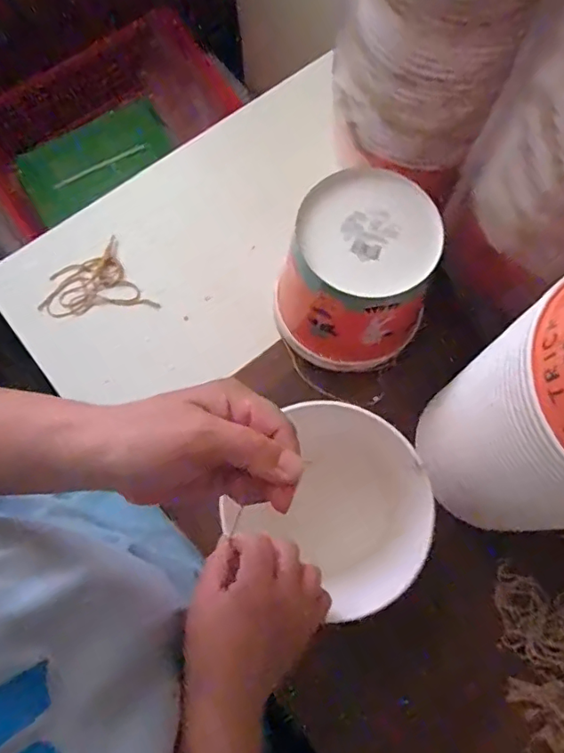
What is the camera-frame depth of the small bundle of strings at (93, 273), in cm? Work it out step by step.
Opposite edges: (38, 310), (119, 258)
Actual size across the line of sight ~ 11.0 cm
Size in the image = sqrt((119 - 38)**2 + (310 - 258)**2) = 96 px
Focal length ~ 530 px
Depth = focal length * actual size / size in the image = 530 * 11.0 / 96 = 60.7 cm
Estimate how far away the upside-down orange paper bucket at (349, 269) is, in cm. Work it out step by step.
Opposite edges: (359, 168), (359, 371)
Actual size across the line of sight ~ 20.5 cm
Size in the image = 371 - 168 = 203 px
Depth = focal length * actual size / size in the image = 530 * 20.5 / 203 = 53.5 cm
